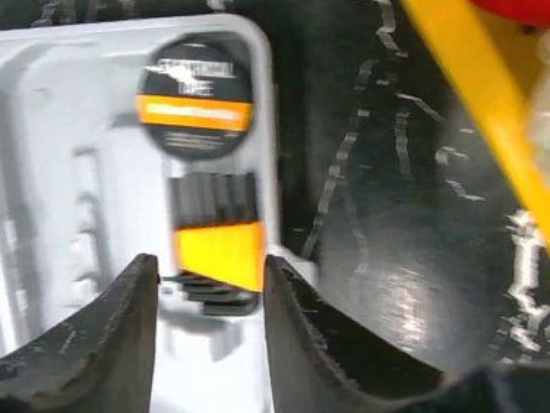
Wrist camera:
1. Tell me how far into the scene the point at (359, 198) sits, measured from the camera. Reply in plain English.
Somewhere near 0.225 meters.
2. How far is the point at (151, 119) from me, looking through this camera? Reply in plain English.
The point at (151, 119) sits about 0.211 meters away.
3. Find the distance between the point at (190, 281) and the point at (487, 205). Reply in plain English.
The distance is about 0.116 meters.
